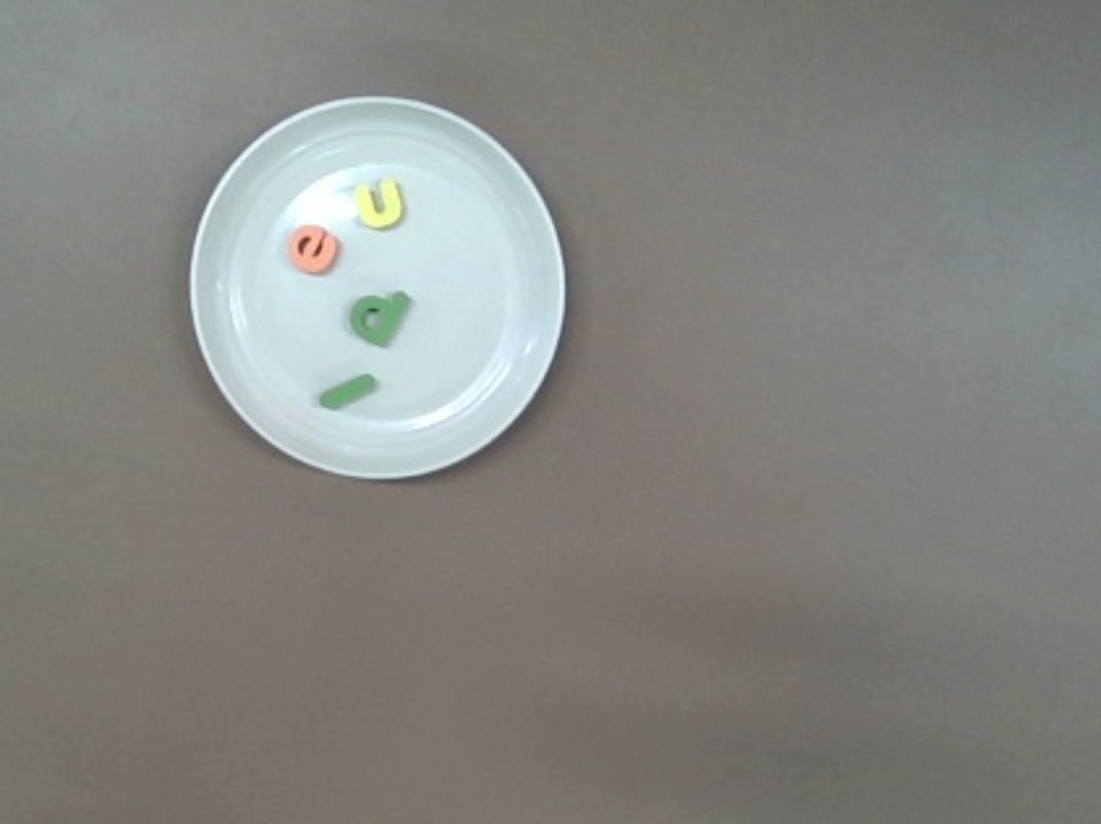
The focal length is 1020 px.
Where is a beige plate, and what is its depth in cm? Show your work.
Position in the image: (479, 231)
Edge pixels: (377, 98), (377, 480)
Size in the image = 480 - 98 = 382 px
Real size: about 20.1 cm
Depth = focal length * real size / size in the image = 1020 * 20.1 / 382 = 53.7 cm
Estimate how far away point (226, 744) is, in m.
0.624
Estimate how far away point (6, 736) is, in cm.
62.4
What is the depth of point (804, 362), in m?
0.571
